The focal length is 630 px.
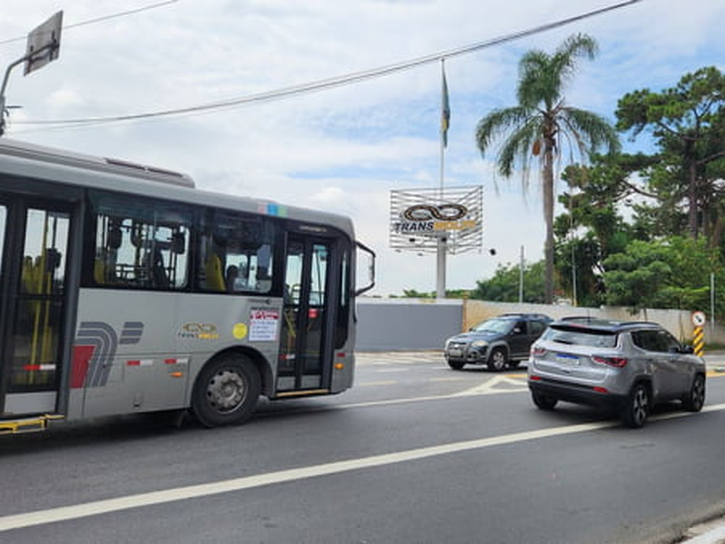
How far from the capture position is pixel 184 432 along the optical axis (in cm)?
851

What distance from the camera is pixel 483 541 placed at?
4.78 metres

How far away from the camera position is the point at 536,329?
776 inches

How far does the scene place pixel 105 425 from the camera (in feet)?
29.0

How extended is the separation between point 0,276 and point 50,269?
1.65 feet

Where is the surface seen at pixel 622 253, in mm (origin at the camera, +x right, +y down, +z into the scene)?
(16018, -1134, 37907)

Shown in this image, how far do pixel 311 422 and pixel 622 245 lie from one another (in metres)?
35.1

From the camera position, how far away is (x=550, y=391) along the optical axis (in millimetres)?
10289

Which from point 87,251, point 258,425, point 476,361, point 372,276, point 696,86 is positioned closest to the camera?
point 87,251

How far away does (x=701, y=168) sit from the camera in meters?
39.1

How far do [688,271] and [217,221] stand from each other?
35.5 meters

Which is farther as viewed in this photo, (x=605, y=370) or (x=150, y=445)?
(x=605, y=370)

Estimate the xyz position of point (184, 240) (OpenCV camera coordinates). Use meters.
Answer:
(-2.31, -0.41, 8.41)

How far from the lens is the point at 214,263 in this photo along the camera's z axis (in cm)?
871

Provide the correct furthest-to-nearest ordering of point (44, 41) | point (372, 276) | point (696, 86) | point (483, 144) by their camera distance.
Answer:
point (696, 86), point (483, 144), point (44, 41), point (372, 276)

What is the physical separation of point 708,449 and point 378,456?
4.53m

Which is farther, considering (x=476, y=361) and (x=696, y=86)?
(x=696, y=86)

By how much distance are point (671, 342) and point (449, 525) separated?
7775mm

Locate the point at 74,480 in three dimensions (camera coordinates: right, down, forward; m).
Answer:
(-2.72, 1.97, 6.19)

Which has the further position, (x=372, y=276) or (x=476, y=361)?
(x=476, y=361)

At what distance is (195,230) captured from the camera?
8.54 m

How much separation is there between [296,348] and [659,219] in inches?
1842

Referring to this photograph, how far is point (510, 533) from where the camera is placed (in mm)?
4966
